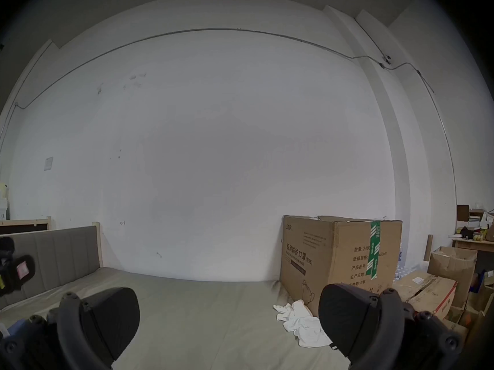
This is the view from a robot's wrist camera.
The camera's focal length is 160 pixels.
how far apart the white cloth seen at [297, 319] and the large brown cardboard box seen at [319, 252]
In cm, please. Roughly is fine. 32 cm
